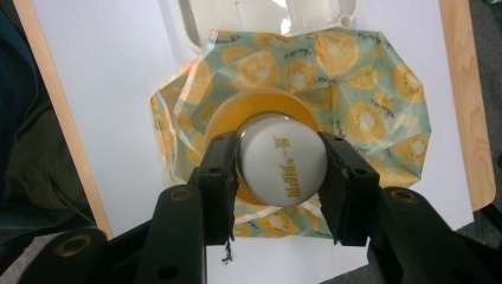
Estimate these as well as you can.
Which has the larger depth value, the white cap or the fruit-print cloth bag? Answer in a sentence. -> Of the pair the white cap and the fruit-print cloth bag, the one farther out is the fruit-print cloth bag.
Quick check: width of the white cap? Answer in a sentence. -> The white cap measures 3.0 cm across.
